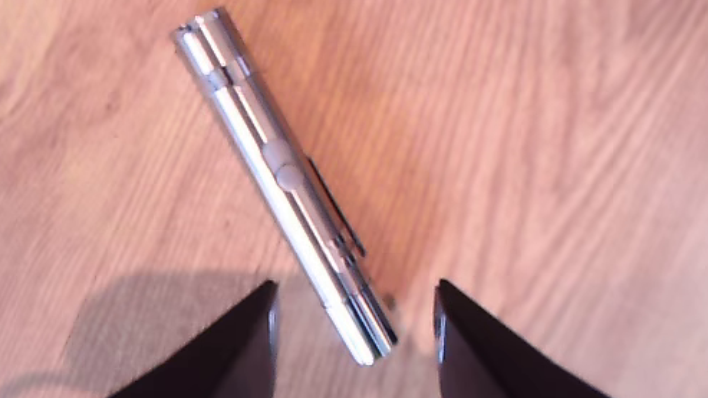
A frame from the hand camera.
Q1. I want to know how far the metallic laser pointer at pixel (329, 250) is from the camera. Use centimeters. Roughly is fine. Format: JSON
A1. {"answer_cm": 18}

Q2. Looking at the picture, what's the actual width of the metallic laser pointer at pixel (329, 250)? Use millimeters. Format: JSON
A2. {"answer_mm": 17}

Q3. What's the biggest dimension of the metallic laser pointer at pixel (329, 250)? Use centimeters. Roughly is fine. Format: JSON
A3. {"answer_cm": 11}

